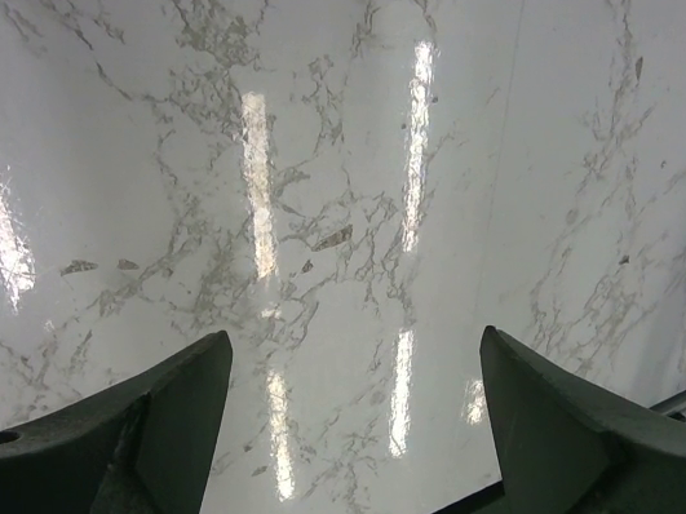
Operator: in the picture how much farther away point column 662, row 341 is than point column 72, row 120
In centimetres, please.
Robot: roughly 31.8 centimetres
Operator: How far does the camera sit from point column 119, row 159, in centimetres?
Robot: roughly 21.8 centimetres
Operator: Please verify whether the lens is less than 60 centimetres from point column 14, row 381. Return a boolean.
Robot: true
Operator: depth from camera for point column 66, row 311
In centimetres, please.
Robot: roughly 23.4 centimetres
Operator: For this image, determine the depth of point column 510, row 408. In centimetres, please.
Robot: roughly 11.6 centimetres
